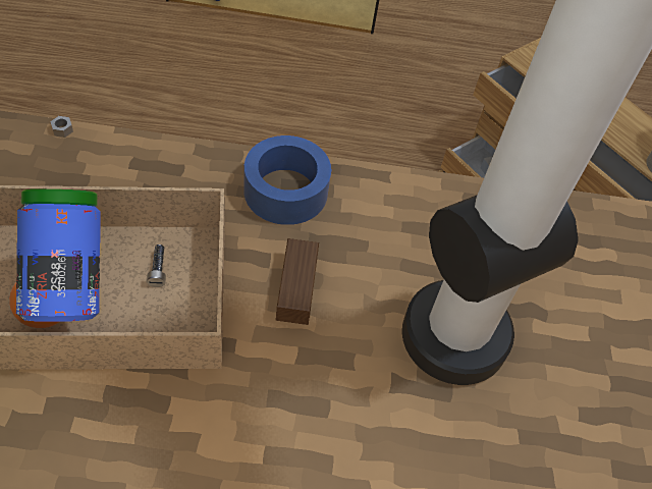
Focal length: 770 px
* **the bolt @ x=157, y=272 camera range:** 89.1 centimeters
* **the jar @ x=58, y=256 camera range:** 74.4 centimeters
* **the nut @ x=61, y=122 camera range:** 104.1 centimeters
